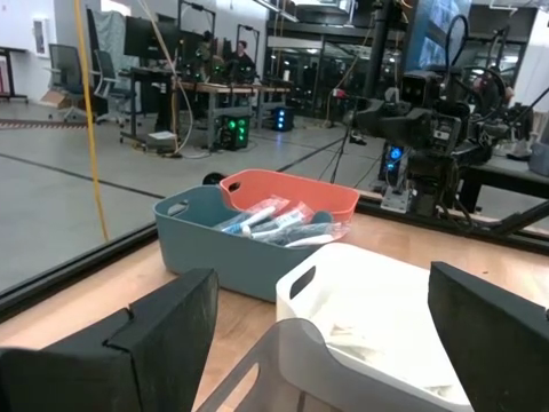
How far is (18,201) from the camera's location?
264.0cm

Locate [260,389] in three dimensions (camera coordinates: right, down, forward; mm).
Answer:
(-10, 136, 272)

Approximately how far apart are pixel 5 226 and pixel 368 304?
8.476 feet

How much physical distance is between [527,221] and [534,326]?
707 millimetres

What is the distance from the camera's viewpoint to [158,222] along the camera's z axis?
1.375ft

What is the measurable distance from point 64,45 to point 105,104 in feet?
2.855

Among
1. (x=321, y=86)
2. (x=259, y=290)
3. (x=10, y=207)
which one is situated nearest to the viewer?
(x=259, y=290)

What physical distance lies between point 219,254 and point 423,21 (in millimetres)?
1131

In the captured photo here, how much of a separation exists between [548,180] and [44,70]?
6.079 metres

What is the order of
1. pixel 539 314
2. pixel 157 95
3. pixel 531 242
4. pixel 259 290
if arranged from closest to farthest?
pixel 539 314 → pixel 259 290 → pixel 531 242 → pixel 157 95

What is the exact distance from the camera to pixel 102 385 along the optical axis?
5.2 centimetres

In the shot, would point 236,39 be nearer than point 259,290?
No

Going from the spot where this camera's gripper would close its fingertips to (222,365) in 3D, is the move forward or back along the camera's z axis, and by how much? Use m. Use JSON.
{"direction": "forward", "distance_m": 0.212}

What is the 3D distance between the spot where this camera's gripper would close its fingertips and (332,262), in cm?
27.3

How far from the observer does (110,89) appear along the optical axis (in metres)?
4.839

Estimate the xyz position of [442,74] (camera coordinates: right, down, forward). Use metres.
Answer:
(0.271, -0.212, 0.589)

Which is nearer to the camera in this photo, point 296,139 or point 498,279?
point 498,279

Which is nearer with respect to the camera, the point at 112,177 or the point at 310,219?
the point at 310,219

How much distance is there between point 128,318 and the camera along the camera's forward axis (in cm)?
7.0

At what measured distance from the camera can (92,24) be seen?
4.676 meters

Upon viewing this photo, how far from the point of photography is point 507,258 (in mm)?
610

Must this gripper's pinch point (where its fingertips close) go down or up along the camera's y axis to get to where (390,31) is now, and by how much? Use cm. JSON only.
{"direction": "up", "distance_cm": 62.4}

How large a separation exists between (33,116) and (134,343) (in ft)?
19.710

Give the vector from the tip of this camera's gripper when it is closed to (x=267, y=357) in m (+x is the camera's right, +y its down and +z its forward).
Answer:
(-0.019, 0.092, 0.163)

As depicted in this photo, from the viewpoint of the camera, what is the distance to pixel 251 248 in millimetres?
383

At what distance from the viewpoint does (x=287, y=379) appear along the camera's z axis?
27.9 centimetres

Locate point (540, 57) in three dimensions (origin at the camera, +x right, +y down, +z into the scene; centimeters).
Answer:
(284.3, -158.4, 383.8)
